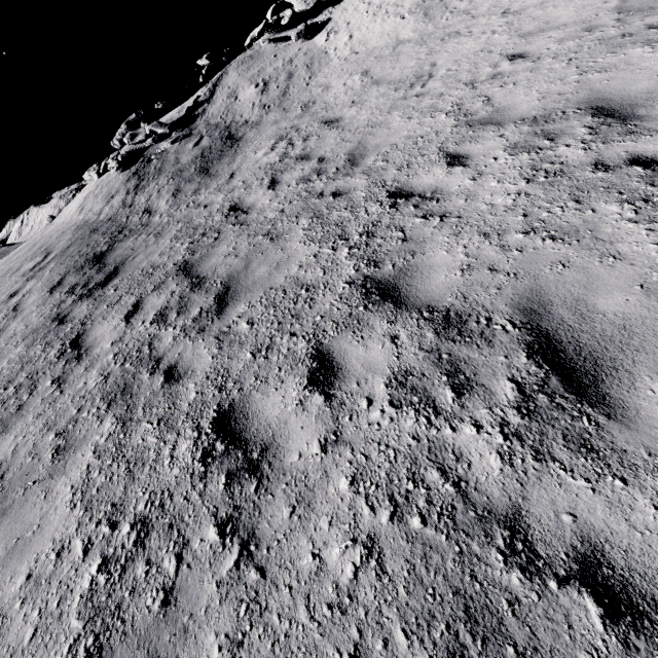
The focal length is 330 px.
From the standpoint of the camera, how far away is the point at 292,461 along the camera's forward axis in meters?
2.63

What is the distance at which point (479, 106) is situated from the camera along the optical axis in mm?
6090

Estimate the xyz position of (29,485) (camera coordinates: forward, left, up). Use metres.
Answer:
(3.49, 3.18, -1.66)

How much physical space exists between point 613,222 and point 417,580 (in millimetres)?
3540

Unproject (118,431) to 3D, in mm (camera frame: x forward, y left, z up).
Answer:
(3598, 2299, -1119)

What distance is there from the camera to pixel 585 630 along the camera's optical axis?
1521 mm

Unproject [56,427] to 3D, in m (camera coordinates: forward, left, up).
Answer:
(4.05, 3.36, -1.21)

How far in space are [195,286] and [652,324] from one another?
552 centimetres

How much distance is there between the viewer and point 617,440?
197 cm

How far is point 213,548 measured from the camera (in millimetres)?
2369

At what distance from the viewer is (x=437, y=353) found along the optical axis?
286cm

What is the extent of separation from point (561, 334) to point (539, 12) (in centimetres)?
1006

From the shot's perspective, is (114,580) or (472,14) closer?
(114,580)

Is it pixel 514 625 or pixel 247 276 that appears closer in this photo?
pixel 514 625

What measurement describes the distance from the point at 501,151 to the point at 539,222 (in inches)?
75.7

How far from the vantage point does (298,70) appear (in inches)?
528

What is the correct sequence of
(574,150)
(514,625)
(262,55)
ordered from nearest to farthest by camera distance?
(514,625), (574,150), (262,55)

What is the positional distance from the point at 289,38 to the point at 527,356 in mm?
19936

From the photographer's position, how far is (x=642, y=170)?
347cm

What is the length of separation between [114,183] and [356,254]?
13311 mm

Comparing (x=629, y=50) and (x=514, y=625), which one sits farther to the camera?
(x=629, y=50)

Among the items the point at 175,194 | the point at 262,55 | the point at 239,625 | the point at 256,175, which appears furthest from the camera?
the point at 262,55

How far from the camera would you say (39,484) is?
3.45 metres
